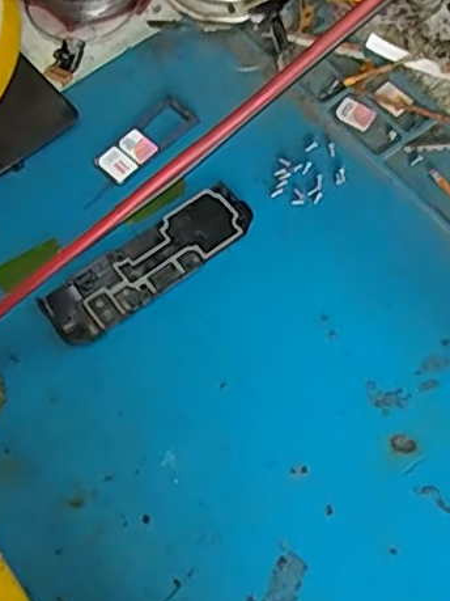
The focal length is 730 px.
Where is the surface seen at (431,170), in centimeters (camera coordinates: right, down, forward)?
(6.9, -4.4, 24.7)

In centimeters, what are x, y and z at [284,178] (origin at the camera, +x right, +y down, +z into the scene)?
(2.0, -4.1, 24.5)

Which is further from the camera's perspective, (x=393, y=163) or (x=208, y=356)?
(x=393, y=163)

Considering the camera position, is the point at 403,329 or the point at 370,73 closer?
the point at 403,329

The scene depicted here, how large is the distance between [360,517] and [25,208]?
0.472 feet

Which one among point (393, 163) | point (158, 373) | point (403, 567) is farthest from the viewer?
point (393, 163)

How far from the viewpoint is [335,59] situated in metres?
0.265

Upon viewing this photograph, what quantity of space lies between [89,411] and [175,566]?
0.164 ft

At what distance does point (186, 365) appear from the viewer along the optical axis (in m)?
0.218

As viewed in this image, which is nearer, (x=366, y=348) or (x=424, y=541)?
(x=424, y=541)

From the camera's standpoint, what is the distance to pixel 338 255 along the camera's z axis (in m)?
0.234

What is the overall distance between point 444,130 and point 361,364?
0.302 feet

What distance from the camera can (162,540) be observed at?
0.198 meters

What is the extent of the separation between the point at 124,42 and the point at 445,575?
0.688ft

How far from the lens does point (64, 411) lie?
0.213m

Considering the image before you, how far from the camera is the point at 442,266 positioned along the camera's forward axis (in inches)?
9.16

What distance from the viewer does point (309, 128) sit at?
0.254 meters

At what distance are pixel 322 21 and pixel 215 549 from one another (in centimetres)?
19.3

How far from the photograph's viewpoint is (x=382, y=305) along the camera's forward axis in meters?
0.227

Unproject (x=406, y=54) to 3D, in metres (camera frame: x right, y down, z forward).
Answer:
(0.066, -0.090, 0.266)

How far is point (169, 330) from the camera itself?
0.730 feet

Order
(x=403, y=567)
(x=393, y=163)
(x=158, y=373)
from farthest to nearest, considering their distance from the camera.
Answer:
1. (x=393, y=163)
2. (x=158, y=373)
3. (x=403, y=567)

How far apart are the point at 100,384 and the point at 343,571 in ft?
0.282
